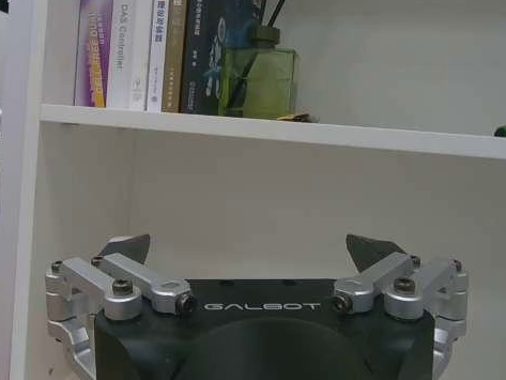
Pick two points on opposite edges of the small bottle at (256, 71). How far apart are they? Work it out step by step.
True size ~ 8.8 cm
Opposite edges: (223, 69), (296, 74)
Size in the image = sqrt((296 - 223)**2 + (74 - 69)**2) = 73 px
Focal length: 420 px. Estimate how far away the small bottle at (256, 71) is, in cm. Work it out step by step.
Distance from the camera = focal length * true size / size in the image = 420 * 8.8 / 73 = 50.6 cm
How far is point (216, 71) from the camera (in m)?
0.49
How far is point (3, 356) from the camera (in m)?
0.73
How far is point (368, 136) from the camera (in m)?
0.37
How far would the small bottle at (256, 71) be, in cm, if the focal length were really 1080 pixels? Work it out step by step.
Distance from the camera = focal length * true size / size in the image = 1080 * 8.8 / 73 = 130.2 cm
